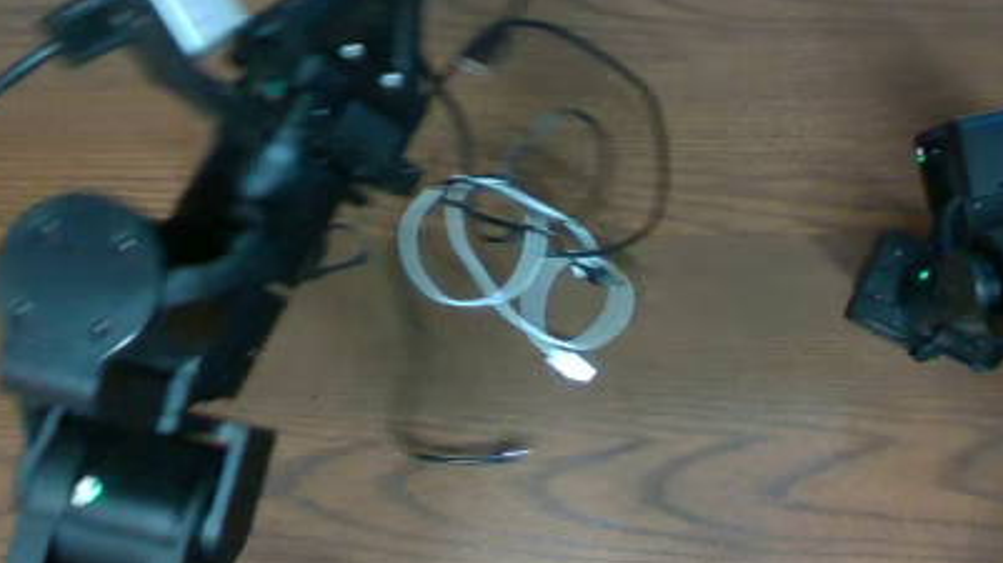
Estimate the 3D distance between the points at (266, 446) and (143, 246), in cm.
12.2
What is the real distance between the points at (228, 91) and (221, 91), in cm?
0.6
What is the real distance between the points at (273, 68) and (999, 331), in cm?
40.0
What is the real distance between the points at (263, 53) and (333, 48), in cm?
2.7
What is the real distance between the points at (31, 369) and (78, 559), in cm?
9.4
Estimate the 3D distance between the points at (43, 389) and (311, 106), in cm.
13.4
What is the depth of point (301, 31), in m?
0.43
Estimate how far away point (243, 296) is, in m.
0.44
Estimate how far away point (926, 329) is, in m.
0.74
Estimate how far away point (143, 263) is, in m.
0.36
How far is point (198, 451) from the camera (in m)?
0.44
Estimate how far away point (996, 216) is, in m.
0.65
